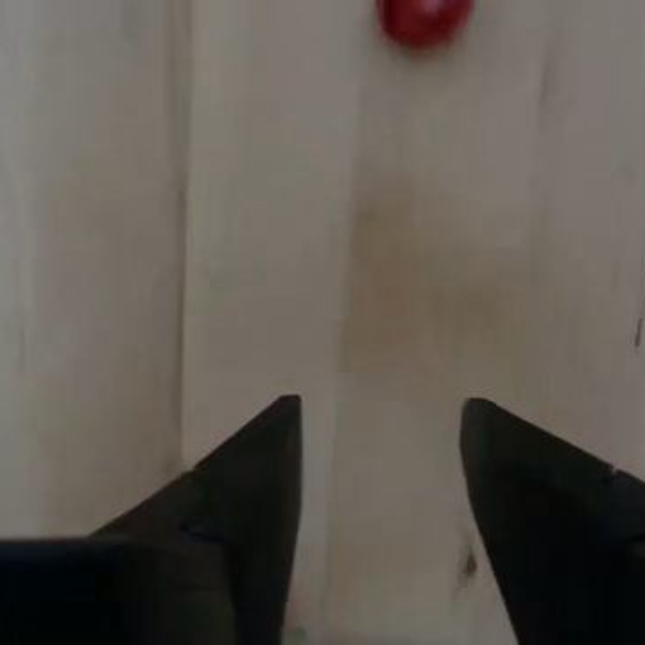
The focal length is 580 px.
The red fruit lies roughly 101mm from the fingertips.
